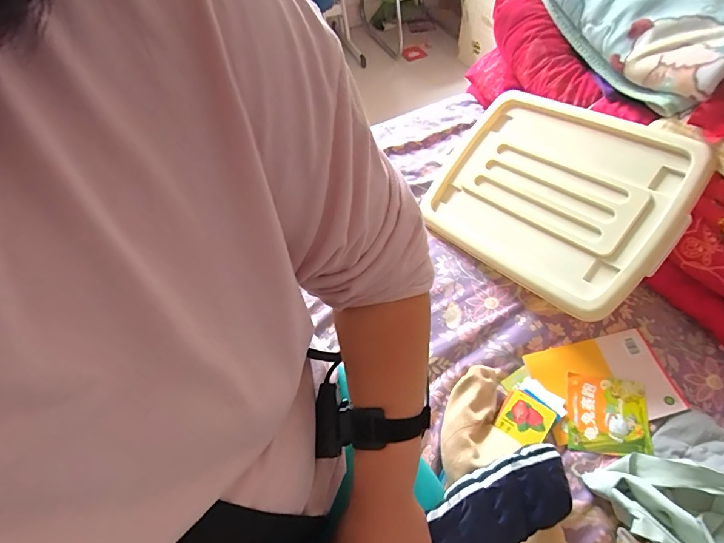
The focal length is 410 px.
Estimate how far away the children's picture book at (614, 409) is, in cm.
71.7
